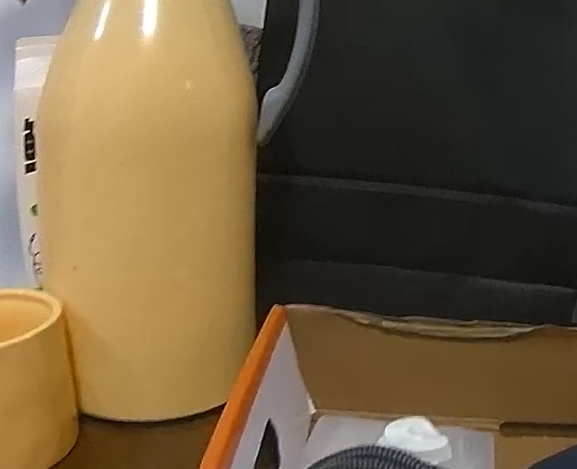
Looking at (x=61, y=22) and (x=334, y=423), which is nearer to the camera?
(x=334, y=423)

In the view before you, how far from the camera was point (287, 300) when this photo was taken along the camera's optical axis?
0.473m

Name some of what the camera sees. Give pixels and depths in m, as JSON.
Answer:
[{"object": "black paper bag", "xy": [432, 121], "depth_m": 0.430}, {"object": "yellow thermos", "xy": [150, 204], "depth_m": 0.328}]

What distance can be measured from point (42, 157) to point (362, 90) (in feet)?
0.739

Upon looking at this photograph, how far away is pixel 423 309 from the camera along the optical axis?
1.473ft

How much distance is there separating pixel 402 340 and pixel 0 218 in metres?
0.511

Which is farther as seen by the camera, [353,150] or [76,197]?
[353,150]

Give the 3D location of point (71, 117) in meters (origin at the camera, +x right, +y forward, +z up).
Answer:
(-0.119, 0.321, 0.065)

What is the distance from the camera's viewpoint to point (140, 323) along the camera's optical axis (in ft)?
1.101

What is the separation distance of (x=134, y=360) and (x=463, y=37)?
304mm

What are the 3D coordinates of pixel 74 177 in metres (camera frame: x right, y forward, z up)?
(-0.118, 0.325, 0.033)

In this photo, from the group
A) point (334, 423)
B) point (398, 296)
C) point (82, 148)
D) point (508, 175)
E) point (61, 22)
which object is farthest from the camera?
point (61, 22)

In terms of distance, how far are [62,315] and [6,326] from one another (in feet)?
0.181

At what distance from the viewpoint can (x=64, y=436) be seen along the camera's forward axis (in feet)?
1.022

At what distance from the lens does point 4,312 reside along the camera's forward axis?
346mm

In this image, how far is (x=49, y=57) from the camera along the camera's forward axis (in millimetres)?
425

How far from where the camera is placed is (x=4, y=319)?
34.5 cm

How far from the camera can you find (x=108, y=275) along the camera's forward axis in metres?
0.331
